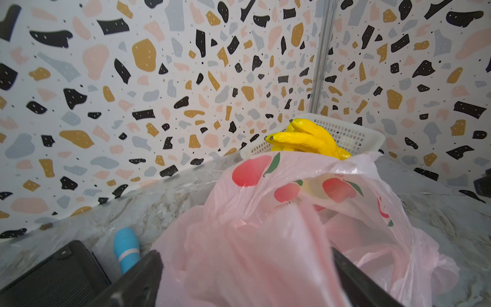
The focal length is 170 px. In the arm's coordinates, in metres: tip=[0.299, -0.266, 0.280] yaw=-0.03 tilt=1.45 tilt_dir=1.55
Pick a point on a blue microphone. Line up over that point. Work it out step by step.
Blue microphone: pixel (126, 244)
Spot straight below the gripper: below the picture
Offset right in the picture ≈ -0.249 m
Offset up in the picture ≈ 0.151 m
Picture right, in the arm's axes = (cos(yaw), sin(yaw)) = (cos(-0.03), sin(-0.03)) = (1.000, -0.030)
Picture up, in the arm's axes = (-sin(yaw), cos(yaw)) = (0.030, 1.000)
Move = offset right × picture right + offset up × picture up = -0.249 × (1.000, -0.030) + 0.151 × (0.030, 1.000) = (-0.244, 0.158) m
Goal = tip + move = (0.299, -0.266) + (-0.244, 0.158) = (0.055, -0.108) m
Distance to move = √((-0.244)² + 0.158²) = 0.291 m
Lined up to begin with (within 0.02 m)? 0.291 ≥ 0.02, so no
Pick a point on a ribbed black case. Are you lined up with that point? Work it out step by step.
Ribbed black case: pixel (69, 278)
Spot straight below the gripper: below the picture
Offset right in the picture ≈ -0.302 m
Offset up in the picture ≈ 0.083 m
Picture right, in the arm's axes = (cos(yaw), sin(yaw)) = (cos(-0.03), sin(-0.03)) = (1.000, -0.030)
Picture up, in the arm's axes = (-sin(yaw), cos(yaw)) = (0.030, 1.000)
Move = offset right × picture right + offset up × picture up = -0.302 × (1.000, -0.030) + 0.083 × (0.030, 1.000) = (-0.300, 0.092) m
Goal = tip + move = (0.299, -0.266) + (-0.300, 0.092) = (-0.001, -0.174) m
Distance to move = √((-0.300)² + 0.092²) = 0.314 m
Lined up (within 0.02 m)? 0.314 ≥ 0.02, so no
